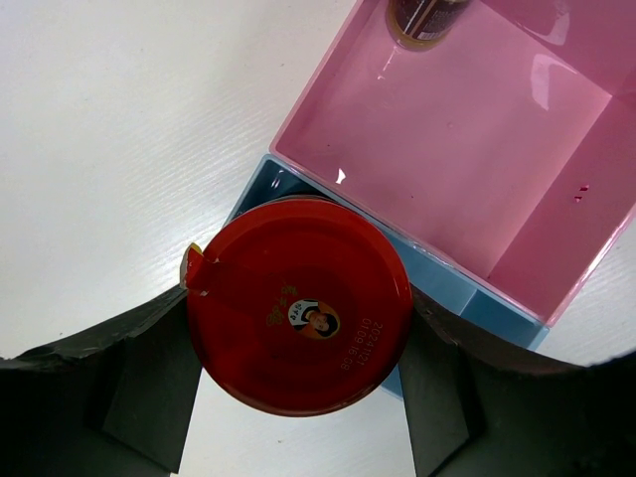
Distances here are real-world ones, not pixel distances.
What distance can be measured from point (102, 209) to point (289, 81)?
148mm

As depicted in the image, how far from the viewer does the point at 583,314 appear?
0.271 metres

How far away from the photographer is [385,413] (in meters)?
0.282

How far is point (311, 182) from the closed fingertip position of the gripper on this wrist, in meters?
0.059

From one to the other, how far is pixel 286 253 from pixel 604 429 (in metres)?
0.088

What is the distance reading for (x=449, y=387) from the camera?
8.3 cm

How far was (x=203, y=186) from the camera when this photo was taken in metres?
0.255

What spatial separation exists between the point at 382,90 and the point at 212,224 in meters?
0.138

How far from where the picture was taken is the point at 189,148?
9.88 inches

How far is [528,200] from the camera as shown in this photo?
25.4 cm

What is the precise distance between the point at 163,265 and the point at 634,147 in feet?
0.939

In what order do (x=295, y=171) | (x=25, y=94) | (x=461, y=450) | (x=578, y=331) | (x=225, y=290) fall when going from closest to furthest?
1. (x=461, y=450)
2. (x=225, y=290)
3. (x=295, y=171)
4. (x=25, y=94)
5. (x=578, y=331)

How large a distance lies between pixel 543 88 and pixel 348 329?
219 millimetres

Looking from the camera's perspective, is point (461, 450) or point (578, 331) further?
point (578, 331)

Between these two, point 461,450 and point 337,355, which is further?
point 337,355

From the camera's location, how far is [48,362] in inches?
2.59

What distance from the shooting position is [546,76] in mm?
242

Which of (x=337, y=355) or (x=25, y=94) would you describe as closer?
(x=337, y=355)

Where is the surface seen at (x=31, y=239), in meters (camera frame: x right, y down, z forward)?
(-0.193, -0.001, 0.260)

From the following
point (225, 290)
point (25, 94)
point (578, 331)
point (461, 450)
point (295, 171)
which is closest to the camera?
point (461, 450)

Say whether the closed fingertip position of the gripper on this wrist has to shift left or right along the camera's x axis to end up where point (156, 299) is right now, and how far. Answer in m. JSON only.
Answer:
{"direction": "left", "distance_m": 0.042}

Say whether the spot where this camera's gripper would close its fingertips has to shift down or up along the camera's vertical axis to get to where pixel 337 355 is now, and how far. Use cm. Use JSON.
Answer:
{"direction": "down", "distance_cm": 1.8}

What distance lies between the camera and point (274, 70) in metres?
0.243

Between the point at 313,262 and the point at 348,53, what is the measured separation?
6.69 inches

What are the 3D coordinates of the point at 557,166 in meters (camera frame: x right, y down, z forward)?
(0.155, -0.049, 0.251)

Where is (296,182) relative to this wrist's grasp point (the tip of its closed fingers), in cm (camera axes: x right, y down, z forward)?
(-0.5, -4.7, 5.1)

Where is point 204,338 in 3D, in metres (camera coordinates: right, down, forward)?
(-0.034, 0.029, 0.118)
